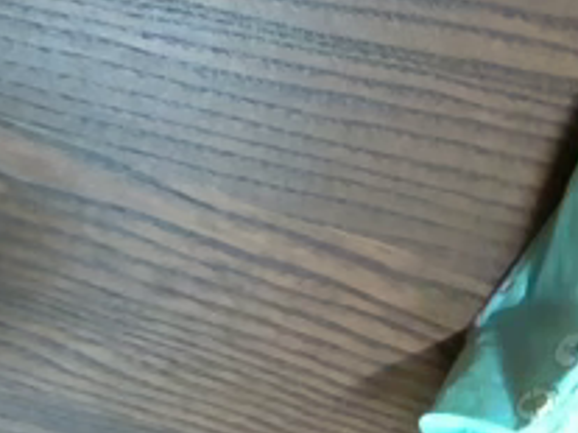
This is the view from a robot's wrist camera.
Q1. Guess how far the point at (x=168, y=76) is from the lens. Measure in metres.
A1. 0.249 m from the camera.

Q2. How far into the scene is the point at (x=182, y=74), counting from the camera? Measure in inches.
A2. Looks like 9.8 in.

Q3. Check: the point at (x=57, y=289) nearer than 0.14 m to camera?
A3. no

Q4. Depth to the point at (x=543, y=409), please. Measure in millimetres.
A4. 271 mm or so.

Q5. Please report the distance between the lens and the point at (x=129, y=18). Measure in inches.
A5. About 9.5 in from the camera.

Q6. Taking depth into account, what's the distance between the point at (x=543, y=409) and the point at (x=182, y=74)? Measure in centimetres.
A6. My estimate is 13.9 cm.

